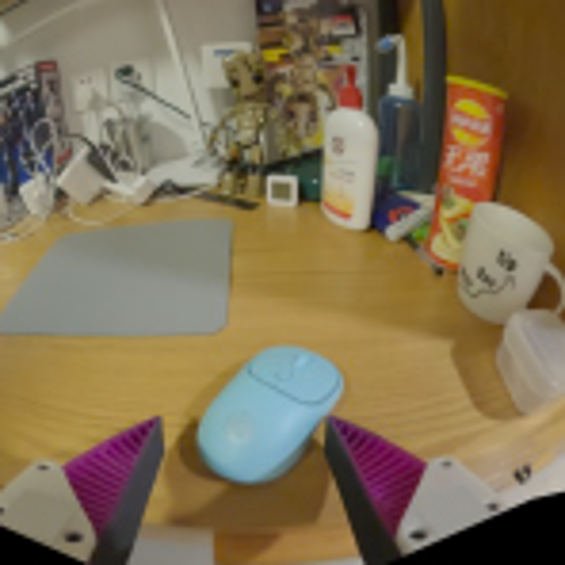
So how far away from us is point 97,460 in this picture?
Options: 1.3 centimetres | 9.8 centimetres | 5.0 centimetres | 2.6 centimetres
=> 9.8 centimetres
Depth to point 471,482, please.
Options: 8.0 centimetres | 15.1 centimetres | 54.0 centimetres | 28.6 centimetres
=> 8.0 centimetres
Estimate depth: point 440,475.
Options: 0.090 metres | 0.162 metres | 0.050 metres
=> 0.090 metres
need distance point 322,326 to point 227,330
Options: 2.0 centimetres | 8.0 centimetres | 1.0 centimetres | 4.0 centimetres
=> 8.0 centimetres
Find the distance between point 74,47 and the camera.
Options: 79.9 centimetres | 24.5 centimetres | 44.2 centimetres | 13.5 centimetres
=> 44.2 centimetres
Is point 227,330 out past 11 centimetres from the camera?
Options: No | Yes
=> Yes
